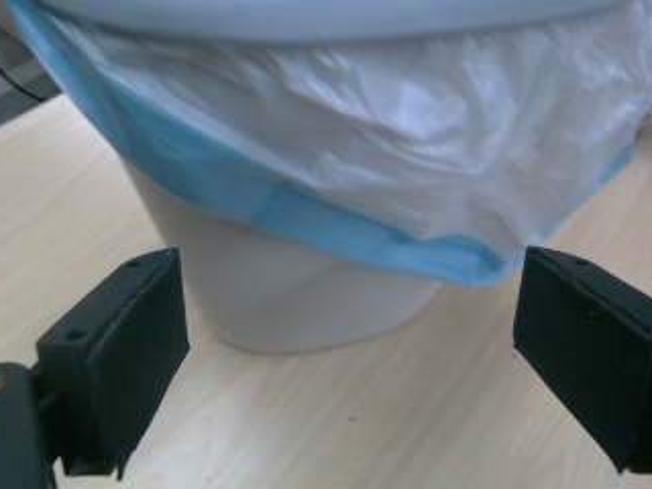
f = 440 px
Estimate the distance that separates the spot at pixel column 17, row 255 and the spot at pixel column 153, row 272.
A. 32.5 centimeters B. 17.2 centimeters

A

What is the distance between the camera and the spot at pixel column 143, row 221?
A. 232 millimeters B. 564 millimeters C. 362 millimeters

C

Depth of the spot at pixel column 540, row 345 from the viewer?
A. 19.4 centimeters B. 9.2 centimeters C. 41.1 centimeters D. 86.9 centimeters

B

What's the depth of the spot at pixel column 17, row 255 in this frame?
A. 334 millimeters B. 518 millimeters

A

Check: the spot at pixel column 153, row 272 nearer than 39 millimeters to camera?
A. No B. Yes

A

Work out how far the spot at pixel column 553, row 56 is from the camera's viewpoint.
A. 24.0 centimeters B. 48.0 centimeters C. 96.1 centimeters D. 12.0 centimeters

D

